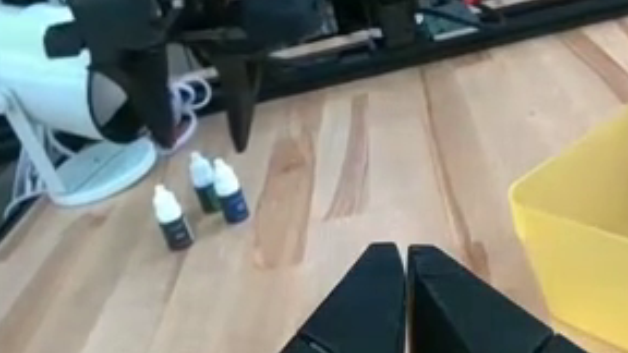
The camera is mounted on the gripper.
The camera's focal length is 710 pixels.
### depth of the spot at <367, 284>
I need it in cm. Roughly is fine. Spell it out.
Nine centimetres

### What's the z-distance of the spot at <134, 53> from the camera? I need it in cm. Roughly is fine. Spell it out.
Forty-seven centimetres

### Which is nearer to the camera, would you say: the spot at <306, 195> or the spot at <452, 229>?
The spot at <452, 229>

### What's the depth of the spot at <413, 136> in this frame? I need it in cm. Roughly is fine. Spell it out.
Fifty-eight centimetres

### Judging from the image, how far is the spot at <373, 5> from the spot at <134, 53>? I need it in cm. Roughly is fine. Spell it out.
Thirty-two centimetres

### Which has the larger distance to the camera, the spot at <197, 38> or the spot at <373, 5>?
The spot at <373, 5>

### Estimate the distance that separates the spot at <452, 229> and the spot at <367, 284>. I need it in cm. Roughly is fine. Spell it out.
Thirty-six centimetres

